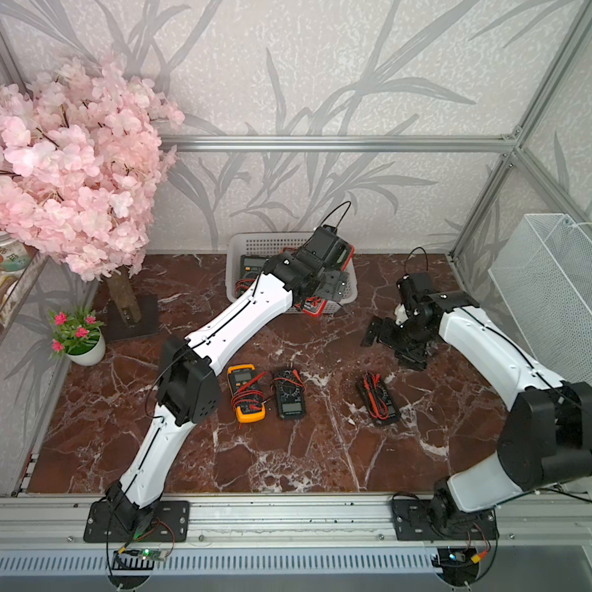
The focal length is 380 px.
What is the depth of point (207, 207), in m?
1.141
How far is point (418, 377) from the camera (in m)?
0.958
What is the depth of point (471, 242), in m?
1.199
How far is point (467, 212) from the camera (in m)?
1.159
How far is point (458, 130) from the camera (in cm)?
96.3
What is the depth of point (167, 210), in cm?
114.5
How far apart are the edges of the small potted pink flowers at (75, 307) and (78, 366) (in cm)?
14.6
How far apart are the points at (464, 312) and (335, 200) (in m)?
0.635
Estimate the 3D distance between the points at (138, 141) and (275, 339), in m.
0.593
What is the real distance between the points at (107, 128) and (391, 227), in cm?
88.6
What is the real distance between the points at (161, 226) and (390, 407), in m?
0.838
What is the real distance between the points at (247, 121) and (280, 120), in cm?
8.1
